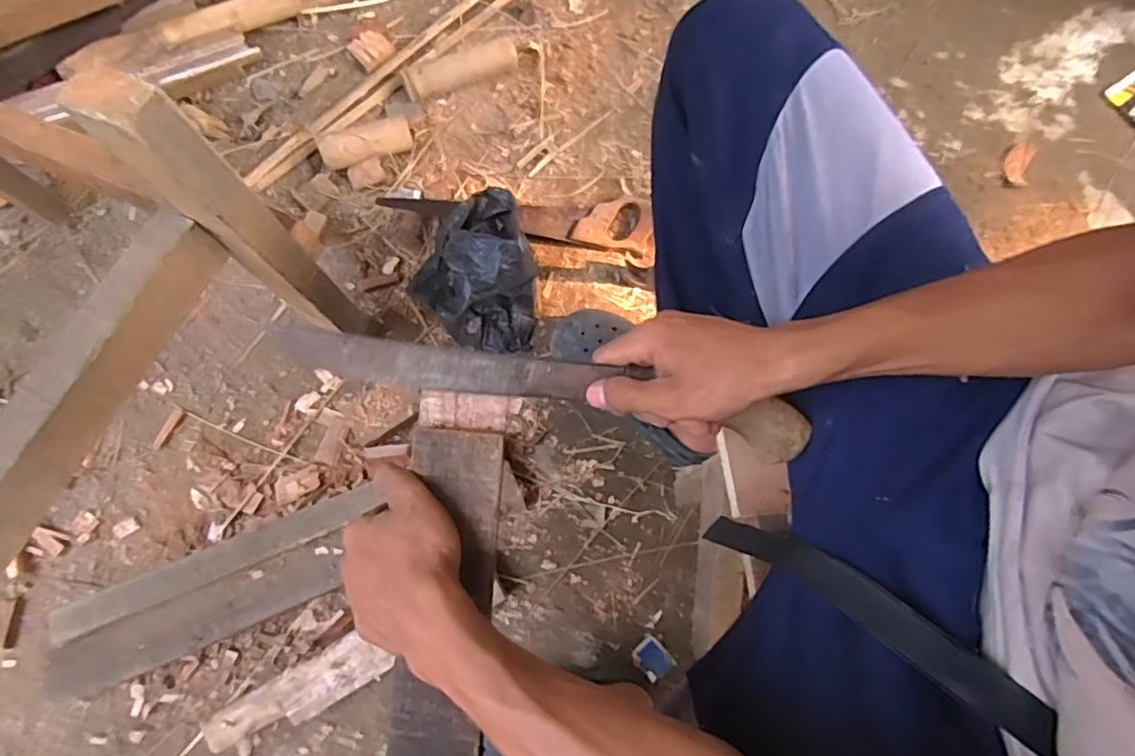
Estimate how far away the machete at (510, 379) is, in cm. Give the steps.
Edge pixels: (275, 331), (809, 433)
Actual size ≈ 36.6 cm
Apparent size = √((809 − 275)² + (433 − 331)²) = 544 px
Focal length ≈ 590 px
Distance from the camera = focal length × actual size ÷ apparent size = 590 × 36.6 ÷ 544 = 39.7 cm
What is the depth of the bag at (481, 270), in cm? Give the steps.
Edge pixels: (489, 188), (489, 352)
Actual size ≈ 22.3 cm
Apparent size = 352 − 188 = 164 px
Distance from the camera = focal length × actual size ÷ apparent size = 590 × 22.3 ÷ 164 = 80.2 cm
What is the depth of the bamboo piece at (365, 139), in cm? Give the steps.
Edge pixels: (319, 156), (412, 131)
Actual size ≈ 14.7 cm
Apparent size = √((412 − 319)² + (156 − 131)²) = 96 px
Distance from the camera = focal length × actual size ÷ apparent size = 590 × 14.7 ÷ 96 = 90.3 cm
